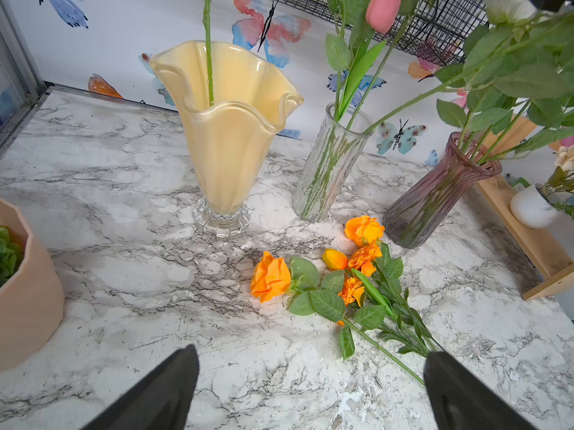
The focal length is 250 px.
Name the object, the orange rose at (271, 274) or the pink rose at (381, 22), that is farther from the gripper's fingertips.
Answer:
the pink rose
Looking at this shot, are the fingertips on the right side of the yellow ruffled vase? Answer yes or no.
Answer:
yes
Picture-wise, is the yellow ruffled vase up or down from the orange rose at (271, 274)?
Answer:
up
gripper goes 27 cm forward, fingertips past the yellow ruffled vase? Answer yes or no.
Answer:
yes
